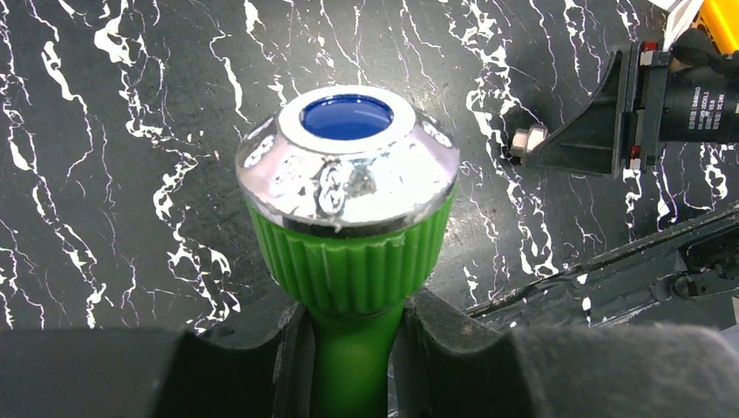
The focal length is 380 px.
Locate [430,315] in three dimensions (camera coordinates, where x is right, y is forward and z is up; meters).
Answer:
(0.015, 0.082, -0.022)

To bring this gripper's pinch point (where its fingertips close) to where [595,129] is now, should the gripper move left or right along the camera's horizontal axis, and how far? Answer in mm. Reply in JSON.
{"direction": "right", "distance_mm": 191}

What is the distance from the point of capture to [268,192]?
0.215 feet

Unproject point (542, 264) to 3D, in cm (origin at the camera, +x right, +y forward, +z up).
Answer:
(19.5, 40.6, -5.6)

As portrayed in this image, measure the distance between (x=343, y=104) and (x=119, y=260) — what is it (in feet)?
1.17

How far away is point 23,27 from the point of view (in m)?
0.32

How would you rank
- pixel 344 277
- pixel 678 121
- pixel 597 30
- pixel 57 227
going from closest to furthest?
1. pixel 344 277
2. pixel 678 121
3. pixel 57 227
4. pixel 597 30

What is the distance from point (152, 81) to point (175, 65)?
0.03m

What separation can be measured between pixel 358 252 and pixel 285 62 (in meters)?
0.33

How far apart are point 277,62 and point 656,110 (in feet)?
1.03

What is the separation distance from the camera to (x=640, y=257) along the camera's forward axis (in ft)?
1.39

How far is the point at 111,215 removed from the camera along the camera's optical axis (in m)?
0.34

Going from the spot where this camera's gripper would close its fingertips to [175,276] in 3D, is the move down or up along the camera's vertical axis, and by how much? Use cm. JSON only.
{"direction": "down", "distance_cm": 4.3}

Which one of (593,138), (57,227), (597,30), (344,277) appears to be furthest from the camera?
(597,30)

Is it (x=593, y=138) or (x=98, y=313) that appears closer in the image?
(x=593, y=138)

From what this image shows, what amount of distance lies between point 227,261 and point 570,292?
36.6 cm

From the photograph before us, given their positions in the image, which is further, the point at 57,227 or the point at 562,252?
the point at 562,252

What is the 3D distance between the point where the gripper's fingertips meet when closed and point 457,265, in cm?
26.5

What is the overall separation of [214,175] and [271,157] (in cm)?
31.2

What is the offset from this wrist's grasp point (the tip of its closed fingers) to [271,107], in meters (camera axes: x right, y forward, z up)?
(-0.084, 0.207, 0.117)

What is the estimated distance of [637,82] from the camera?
270 mm

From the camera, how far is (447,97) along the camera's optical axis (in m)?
0.38

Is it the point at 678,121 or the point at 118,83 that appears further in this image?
the point at 118,83

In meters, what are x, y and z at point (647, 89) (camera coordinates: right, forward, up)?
(0.206, 0.269, 0.089)

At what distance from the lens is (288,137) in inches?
2.63

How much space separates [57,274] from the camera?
0.34 meters

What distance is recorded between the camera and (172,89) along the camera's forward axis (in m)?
0.34
